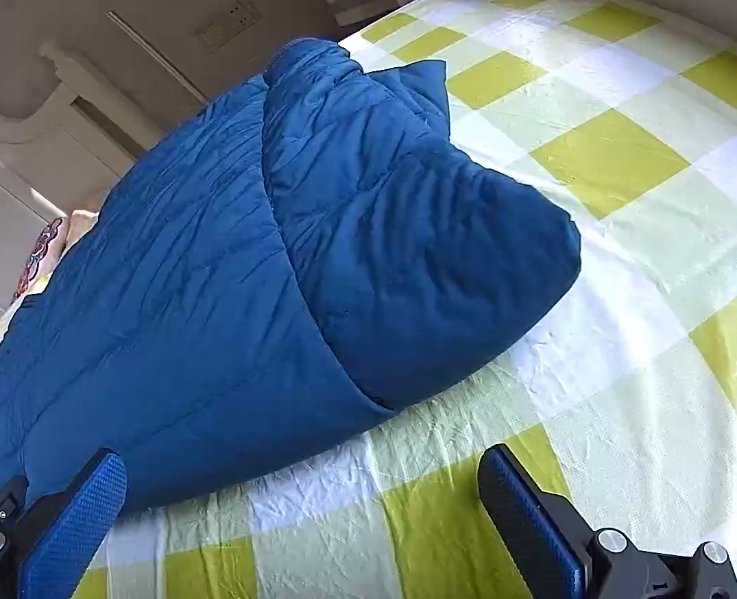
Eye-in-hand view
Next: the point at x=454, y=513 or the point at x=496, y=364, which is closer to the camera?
point at x=454, y=513
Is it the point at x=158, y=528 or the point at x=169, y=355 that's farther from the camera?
point at x=158, y=528
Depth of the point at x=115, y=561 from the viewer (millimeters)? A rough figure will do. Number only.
162
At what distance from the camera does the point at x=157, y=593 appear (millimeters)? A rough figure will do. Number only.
140
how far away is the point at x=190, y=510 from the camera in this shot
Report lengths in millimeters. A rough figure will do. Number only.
160
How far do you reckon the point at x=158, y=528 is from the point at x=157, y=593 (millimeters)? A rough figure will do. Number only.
34
